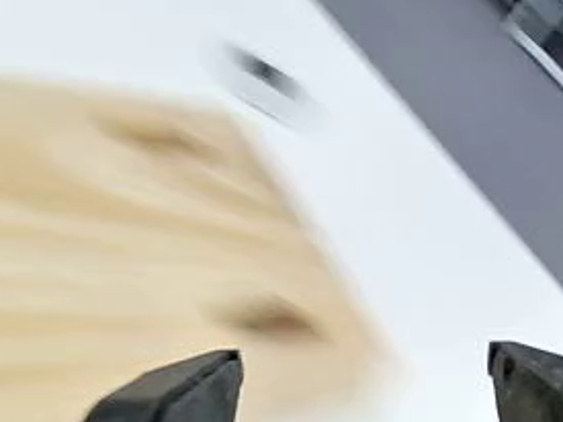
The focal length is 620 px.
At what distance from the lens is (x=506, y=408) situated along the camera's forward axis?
0.090 m

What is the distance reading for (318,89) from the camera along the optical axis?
403mm

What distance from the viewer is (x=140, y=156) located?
24.8 centimetres

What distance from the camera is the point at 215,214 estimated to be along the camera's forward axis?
9.75 inches

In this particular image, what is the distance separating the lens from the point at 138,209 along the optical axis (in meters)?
0.228

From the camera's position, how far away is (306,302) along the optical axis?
250 millimetres

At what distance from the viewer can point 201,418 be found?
0.085 m
